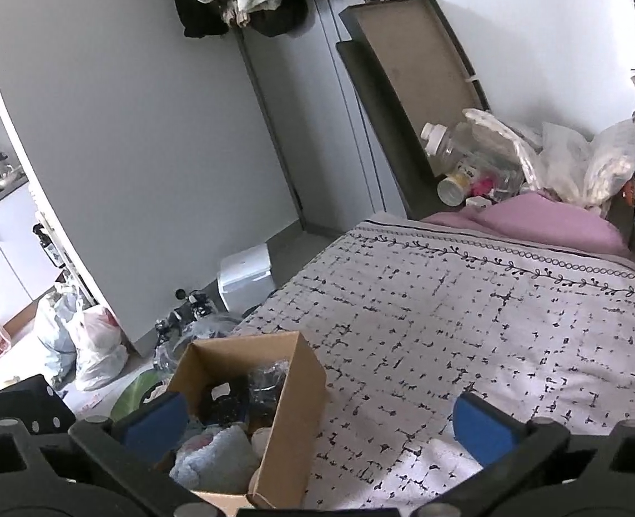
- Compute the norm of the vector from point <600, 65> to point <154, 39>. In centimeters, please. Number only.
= 138.1
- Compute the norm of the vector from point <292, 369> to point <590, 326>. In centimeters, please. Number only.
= 35.7
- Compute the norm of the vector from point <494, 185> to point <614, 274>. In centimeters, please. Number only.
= 39.3
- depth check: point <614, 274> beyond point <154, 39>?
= No
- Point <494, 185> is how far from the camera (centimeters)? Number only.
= 81.0
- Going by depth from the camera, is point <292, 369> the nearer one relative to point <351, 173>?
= Yes
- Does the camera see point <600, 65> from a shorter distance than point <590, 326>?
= No
